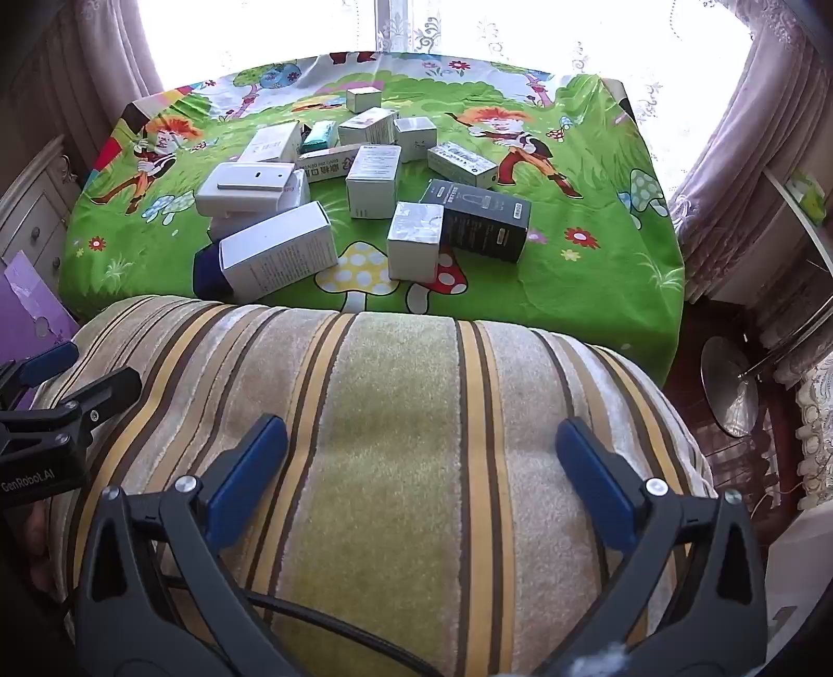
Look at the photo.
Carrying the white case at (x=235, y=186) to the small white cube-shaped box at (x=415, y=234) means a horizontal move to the right in the frame.
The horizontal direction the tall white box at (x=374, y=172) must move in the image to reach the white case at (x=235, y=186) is left.
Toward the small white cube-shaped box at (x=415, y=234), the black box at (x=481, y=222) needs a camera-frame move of 0.048 m to the left, 0.016 m down and 0.022 m back.
